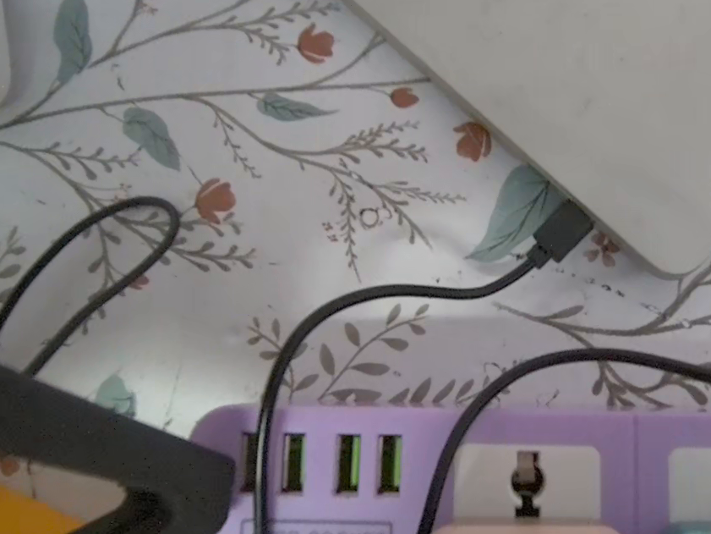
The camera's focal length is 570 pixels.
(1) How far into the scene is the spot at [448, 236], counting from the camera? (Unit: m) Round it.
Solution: 0.17m.
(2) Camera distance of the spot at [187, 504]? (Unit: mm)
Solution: 121mm.
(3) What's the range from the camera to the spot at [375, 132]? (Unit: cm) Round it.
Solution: 18cm.
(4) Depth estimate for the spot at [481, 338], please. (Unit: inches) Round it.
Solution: 6in.
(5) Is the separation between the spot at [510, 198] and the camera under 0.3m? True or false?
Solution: True.
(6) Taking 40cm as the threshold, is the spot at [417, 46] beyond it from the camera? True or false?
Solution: False.
